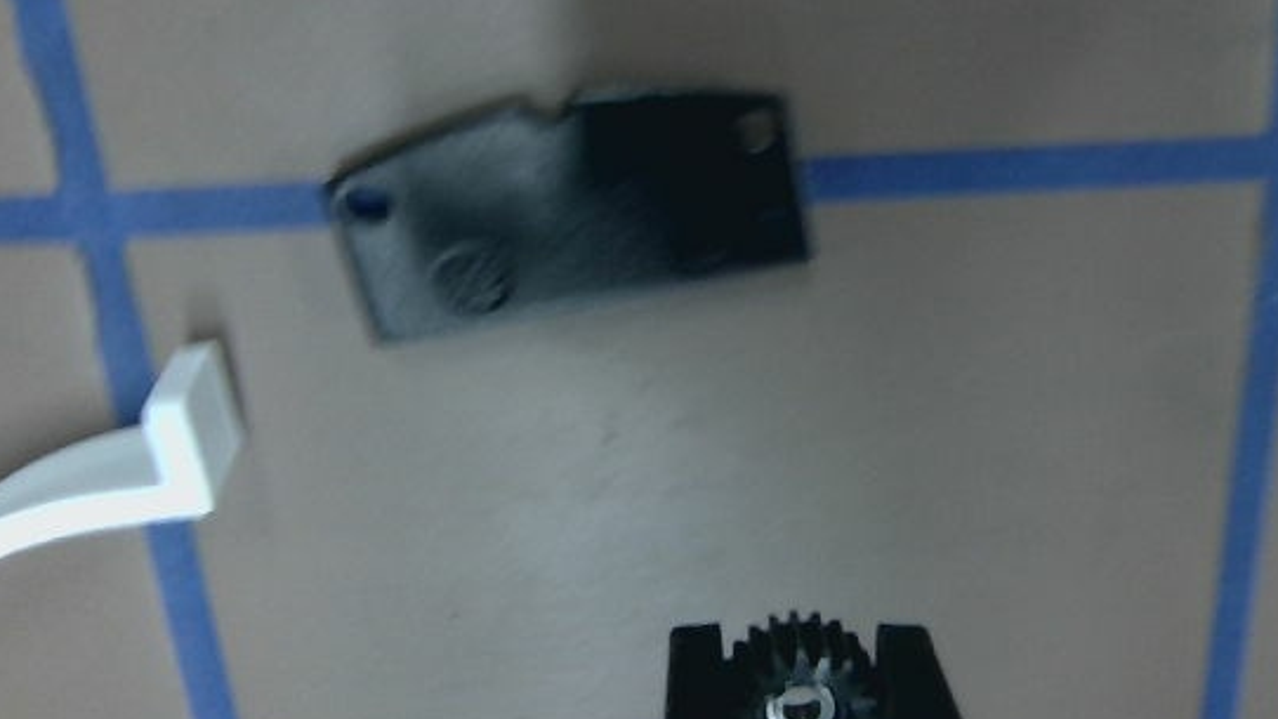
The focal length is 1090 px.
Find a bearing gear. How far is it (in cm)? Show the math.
Pixel: (805, 675)
Endpoints: (738, 704), (877, 699)
Apparent span = √((877 - 738)² + (704 - 699)²) = 139 px
True span ≈ 1.7 cm
Depth = focal length · true span / apparent span = 1090 · 1.7 / 139 = 13.3 cm
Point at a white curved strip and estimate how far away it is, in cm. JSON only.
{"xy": [154, 472], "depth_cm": 20.9}
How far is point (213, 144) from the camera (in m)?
0.209
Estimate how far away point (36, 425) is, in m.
0.224
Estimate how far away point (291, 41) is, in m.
0.204
